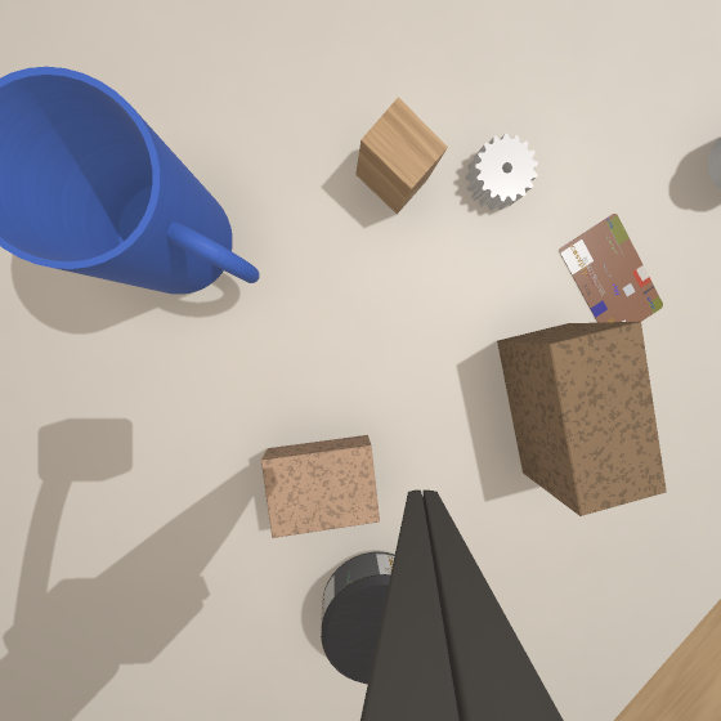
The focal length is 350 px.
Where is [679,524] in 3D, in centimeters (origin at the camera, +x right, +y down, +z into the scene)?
(27.4, 14.1, 30.2)

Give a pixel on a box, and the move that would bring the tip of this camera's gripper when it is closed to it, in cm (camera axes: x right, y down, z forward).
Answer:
[585, 413], offset (11.6, -1.5, 9.5)

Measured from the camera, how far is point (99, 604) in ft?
0.880

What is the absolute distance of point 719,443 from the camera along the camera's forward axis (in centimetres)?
29.8

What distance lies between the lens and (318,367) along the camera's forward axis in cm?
26.5

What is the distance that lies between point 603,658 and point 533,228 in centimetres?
37.3

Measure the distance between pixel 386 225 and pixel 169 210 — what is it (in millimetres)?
151

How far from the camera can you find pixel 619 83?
0.868ft

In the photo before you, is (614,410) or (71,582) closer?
(614,410)

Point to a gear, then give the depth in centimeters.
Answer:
(501,171), 24.4 centimeters

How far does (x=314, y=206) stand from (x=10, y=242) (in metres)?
0.169

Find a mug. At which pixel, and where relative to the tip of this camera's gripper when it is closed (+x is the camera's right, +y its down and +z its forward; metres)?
[103,189], offset (-0.179, -0.152, 0.100)

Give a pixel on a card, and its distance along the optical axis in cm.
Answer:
[610,273], 27.6 cm

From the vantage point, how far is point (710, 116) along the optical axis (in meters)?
0.272

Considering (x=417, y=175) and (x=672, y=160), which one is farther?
(x=672, y=160)

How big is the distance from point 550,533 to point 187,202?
13.83 inches

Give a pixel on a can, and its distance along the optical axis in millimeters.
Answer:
[354, 613], 248 millimeters

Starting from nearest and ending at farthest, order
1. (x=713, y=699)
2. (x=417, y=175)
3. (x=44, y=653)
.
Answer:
(x=417, y=175), (x=44, y=653), (x=713, y=699)

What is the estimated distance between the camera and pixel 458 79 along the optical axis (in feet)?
0.837

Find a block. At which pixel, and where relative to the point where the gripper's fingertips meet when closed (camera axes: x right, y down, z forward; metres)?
(398,156), offset (0.002, -0.169, 0.094)

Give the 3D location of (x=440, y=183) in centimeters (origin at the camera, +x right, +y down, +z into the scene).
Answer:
(6.0, -13.2, 26.1)

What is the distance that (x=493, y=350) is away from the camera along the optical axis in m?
0.275

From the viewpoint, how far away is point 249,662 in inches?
11.09
